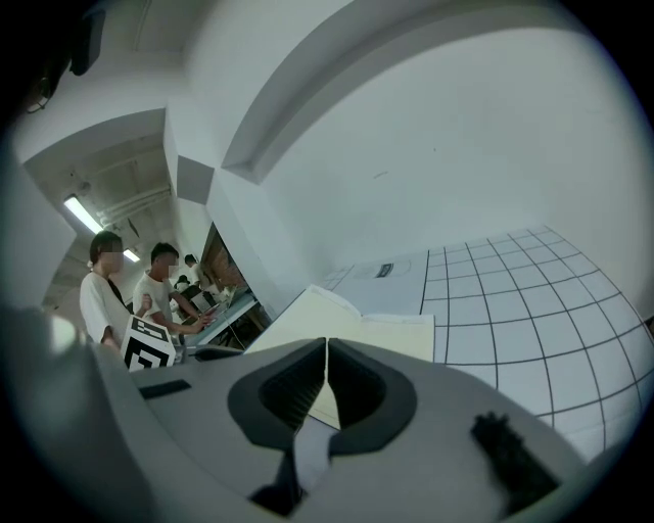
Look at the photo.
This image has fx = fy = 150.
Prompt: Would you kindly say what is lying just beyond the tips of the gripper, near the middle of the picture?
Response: It is an open book or notebook with blank, cream-coloured pages.

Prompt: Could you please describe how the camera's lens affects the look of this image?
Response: The wide fisheye lens bends straight lines and leaves the corners of the image dark.

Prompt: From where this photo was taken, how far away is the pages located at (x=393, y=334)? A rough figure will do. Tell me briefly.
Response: Roughly 23 centimeters.

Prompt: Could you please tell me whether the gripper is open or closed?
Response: Closed, or nearly so.

